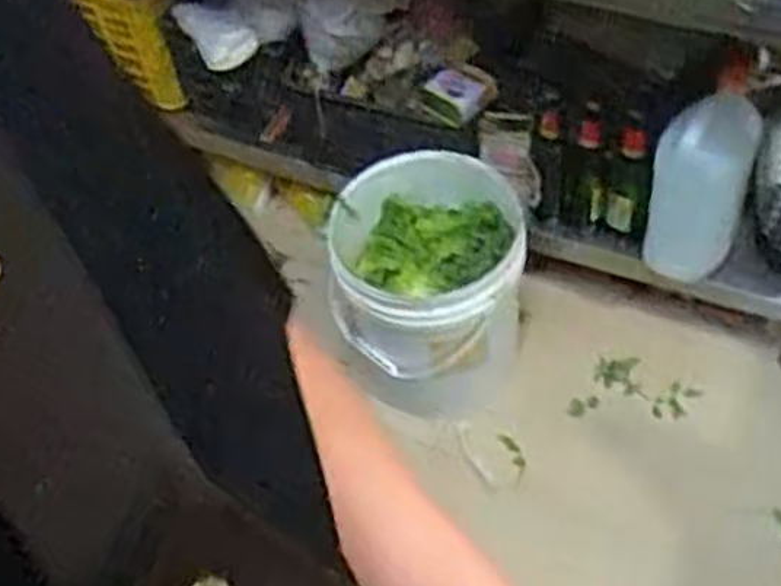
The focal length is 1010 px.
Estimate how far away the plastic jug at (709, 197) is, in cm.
157.6
